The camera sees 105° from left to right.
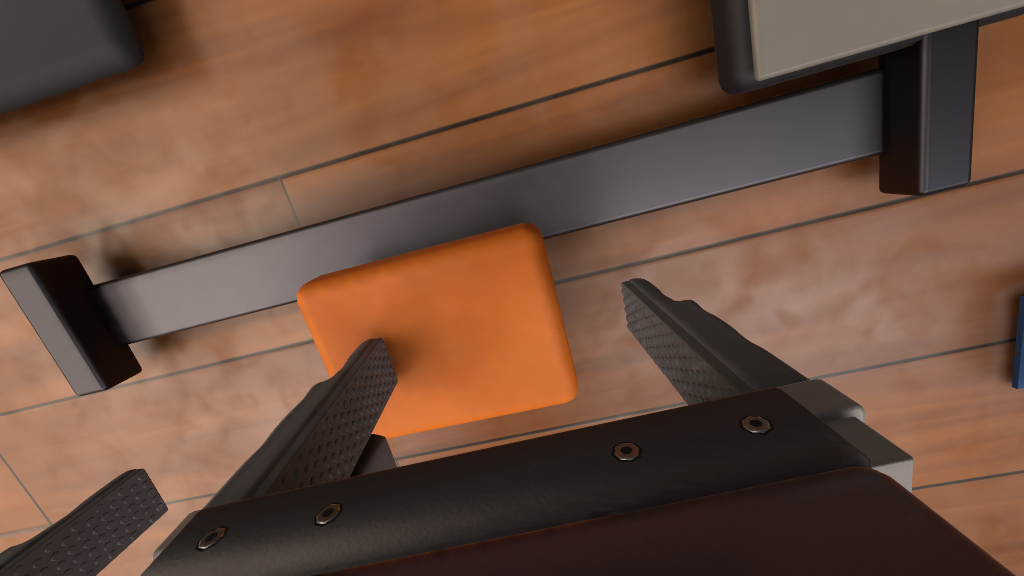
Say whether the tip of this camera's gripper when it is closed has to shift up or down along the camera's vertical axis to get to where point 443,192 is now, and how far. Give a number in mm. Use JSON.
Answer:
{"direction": "up", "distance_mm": 71}

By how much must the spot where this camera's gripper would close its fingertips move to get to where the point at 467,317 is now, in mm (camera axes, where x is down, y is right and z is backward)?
(-7, -18, 3)

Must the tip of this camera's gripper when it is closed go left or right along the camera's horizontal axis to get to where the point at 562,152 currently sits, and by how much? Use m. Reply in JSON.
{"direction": "right", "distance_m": 0.030}

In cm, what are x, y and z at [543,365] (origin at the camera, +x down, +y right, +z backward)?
(3.6, 1.5, -18.7)

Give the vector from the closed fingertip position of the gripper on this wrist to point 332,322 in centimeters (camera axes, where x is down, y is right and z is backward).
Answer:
(-0.5, -8.1, -0.1)

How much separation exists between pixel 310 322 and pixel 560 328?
0.12 meters

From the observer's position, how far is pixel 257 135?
0.22m

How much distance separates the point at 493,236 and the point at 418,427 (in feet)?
0.34

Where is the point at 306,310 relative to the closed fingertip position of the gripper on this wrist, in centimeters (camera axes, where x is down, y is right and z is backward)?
(-1.0, -9.3, -0.1)

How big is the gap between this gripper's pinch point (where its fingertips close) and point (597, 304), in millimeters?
81

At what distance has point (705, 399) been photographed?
10.7cm

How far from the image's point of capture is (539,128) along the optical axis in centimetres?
21.5

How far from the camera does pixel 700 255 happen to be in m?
0.23

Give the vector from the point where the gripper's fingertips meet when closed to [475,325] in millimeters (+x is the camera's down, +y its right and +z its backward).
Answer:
(-4, -14, 2)

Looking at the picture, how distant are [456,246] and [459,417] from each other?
8.5 centimetres

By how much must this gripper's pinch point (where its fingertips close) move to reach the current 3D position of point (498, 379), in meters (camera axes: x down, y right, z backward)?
(0.023, -0.004, -0.006)

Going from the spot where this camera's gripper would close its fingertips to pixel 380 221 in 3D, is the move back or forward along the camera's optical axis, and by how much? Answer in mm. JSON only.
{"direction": "forward", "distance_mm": 31}

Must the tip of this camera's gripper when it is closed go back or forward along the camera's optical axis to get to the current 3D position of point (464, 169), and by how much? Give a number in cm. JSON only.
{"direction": "forward", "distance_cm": 3.9}

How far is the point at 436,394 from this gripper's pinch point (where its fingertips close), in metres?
0.05

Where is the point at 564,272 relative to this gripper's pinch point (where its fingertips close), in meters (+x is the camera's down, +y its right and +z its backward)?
(-0.030, 0.034, -0.054)
